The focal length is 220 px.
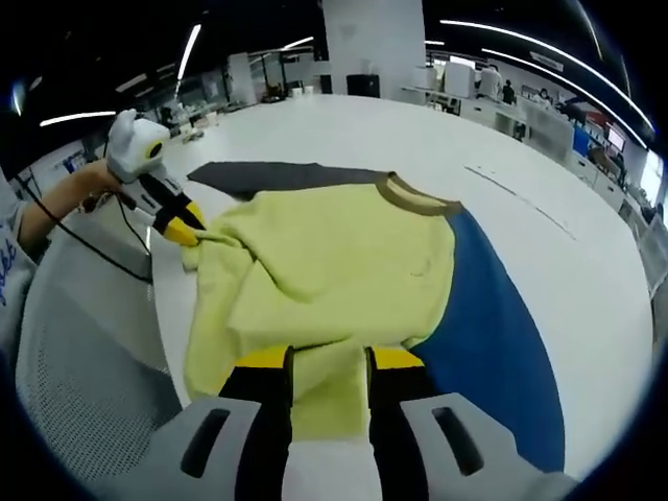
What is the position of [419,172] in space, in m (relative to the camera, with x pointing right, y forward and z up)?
(0.157, 0.355, 0.140)

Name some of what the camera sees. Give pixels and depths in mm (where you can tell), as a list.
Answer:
- blue sleeve (491, 324): 154 mm
- dark grey sleeve (270, 176): 381 mm
- pillar (371, 47)

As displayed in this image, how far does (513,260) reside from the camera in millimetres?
203

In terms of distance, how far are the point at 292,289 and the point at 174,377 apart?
0.152 meters

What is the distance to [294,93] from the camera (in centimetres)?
126.0

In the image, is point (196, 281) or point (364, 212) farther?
point (364, 212)

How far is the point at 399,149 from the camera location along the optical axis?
433 millimetres

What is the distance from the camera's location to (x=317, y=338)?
132mm

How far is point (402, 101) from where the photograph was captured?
2.268 metres

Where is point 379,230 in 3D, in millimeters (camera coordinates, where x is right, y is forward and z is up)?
(56, 251, 24)

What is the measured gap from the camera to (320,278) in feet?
0.683

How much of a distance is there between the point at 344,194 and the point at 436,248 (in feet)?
0.501

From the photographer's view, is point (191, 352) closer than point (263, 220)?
Yes

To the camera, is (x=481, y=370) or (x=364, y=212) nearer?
(x=481, y=370)

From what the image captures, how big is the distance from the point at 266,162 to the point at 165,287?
1.083 feet

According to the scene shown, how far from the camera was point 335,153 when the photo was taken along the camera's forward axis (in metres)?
0.432

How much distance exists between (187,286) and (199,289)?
0.041 meters

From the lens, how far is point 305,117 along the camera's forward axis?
73.7cm
